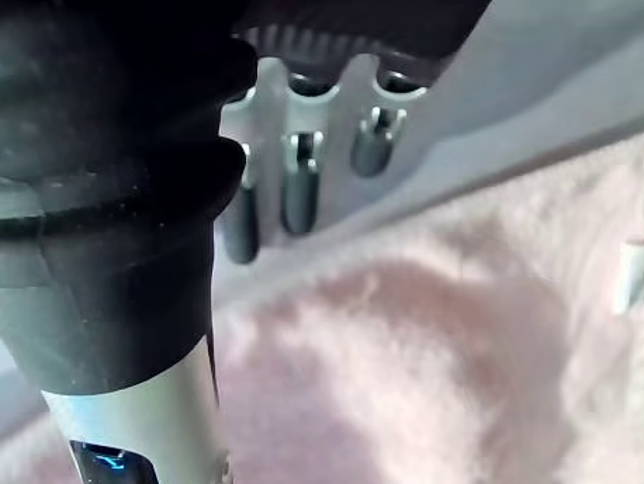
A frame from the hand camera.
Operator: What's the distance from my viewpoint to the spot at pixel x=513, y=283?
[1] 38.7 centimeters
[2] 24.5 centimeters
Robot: 2
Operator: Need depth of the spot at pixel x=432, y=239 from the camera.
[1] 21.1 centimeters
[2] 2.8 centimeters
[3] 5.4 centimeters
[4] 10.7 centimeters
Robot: 1
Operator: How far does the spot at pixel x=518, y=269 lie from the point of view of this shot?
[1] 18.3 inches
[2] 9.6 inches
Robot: 2
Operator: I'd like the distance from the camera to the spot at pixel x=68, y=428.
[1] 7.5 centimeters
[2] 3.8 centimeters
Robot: 1
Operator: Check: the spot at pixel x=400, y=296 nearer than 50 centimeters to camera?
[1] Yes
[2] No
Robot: 1
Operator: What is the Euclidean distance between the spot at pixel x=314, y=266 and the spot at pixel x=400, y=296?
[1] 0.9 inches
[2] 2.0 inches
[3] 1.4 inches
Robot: 2
